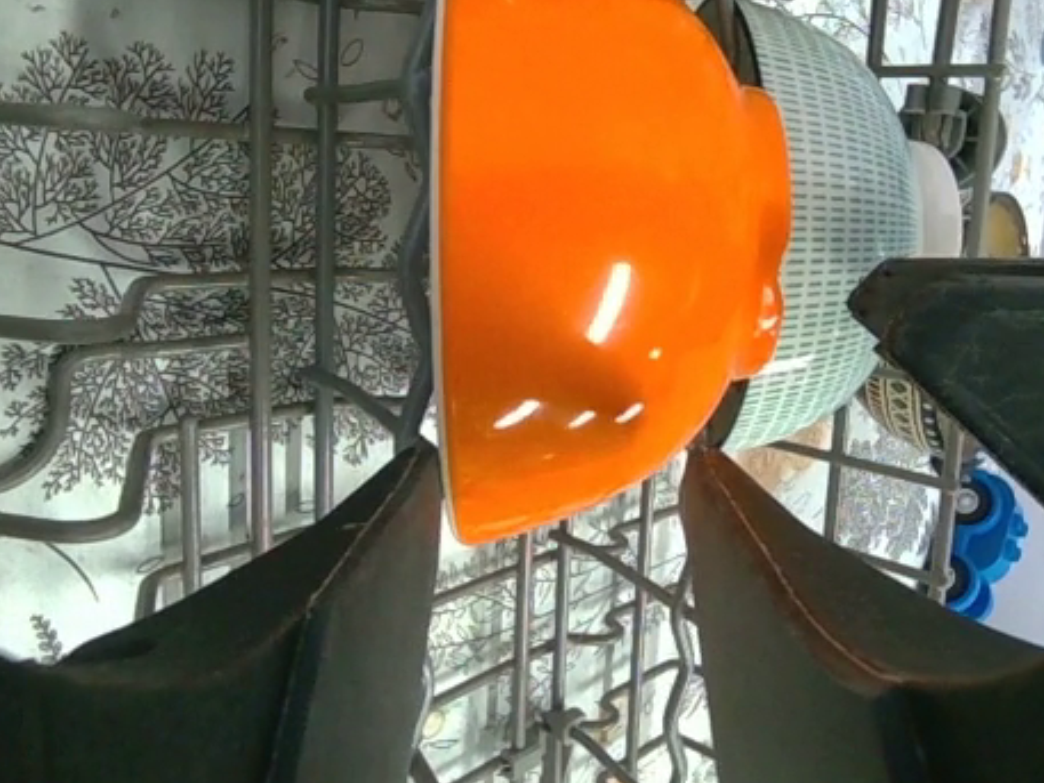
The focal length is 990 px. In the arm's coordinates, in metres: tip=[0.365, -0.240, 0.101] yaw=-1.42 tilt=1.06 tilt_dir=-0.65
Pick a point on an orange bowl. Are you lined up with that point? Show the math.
Orange bowl: pixel (613, 170)
Where the gripper would land if it went straight down: (553, 454)
Offset right in the picture ≈ 0.007 m
Offset up in the picture ≈ 0.044 m
Picture right, in the arm's axes = (cos(yaw), sin(yaw)) = (cos(-1.42), sin(-1.42)) = (0.150, -0.989)
Picture up, in the arm's axes = (-sin(yaw), cos(yaw)) = (0.989, 0.150)
Move = offset right · picture right + offset up · picture up = 0.007 · (0.150, -0.989) + 0.044 · (0.989, 0.150) = (0.045, 0.000) m
New position = tip + move = (0.365, -0.240) + (0.045, 0.000) = (0.410, -0.240) m
Length of the move = √(0.045² + 0.000²) = 0.045 m
Lined up (within 0.02 m)? 0.045 ≥ 0.02, so no
